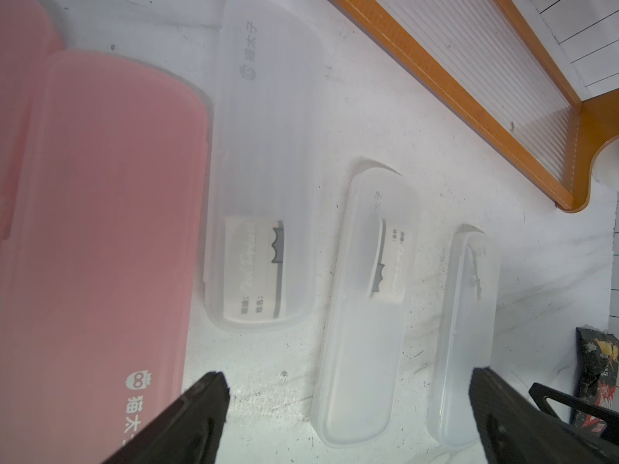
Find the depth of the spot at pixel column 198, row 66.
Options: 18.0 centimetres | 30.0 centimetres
18.0 centimetres
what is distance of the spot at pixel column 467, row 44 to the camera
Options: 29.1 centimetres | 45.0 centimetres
29.1 centimetres
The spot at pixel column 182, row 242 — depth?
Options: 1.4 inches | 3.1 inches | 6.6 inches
6.6 inches
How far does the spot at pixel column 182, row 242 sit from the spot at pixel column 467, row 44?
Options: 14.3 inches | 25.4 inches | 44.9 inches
14.3 inches
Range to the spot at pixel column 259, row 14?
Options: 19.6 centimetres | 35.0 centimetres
19.6 centimetres
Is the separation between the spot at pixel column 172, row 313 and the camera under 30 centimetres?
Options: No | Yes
Yes
